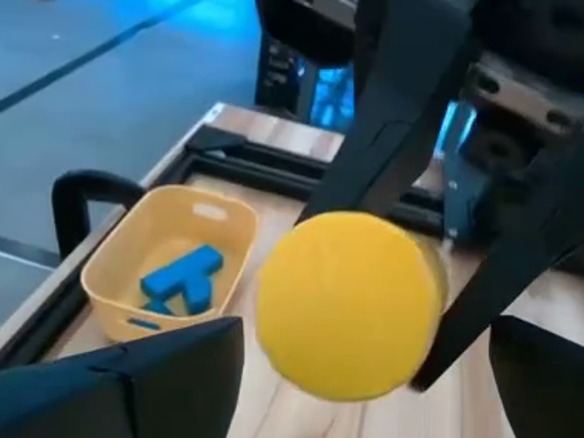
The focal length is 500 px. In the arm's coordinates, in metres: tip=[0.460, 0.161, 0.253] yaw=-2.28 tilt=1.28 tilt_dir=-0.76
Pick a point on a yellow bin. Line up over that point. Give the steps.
Yellow bin: pixel (143, 235)
Where the gripper would land: below the picture
Offset right in the picture ≈ -0.138 m
Offset up in the picture ≈ 0.288 m
Picture right, in the arm's axes = (cos(yaw), sin(yaw)) = (cos(-2.28), sin(-2.28)) = (-0.651, -0.759)
Picture up, in the arm's axes = (-sin(yaw), cos(yaw)) = (0.759, -0.651)
Move = offset right × picture right + offset up × picture up = -0.138 × (-0.651, -0.759) + 0.288 × (0.759, -0.651) = (0.308, -0.083) m
New position = tip + move = (0.460, 0.161) + (0.308, -0.083) = (0.768, 0.078) m
Length of the move = √(0.308² + (-0.083)²) = 0.319 m
Lined up already (within 0.02 m)? 0.319 ≥ 0.02, so no
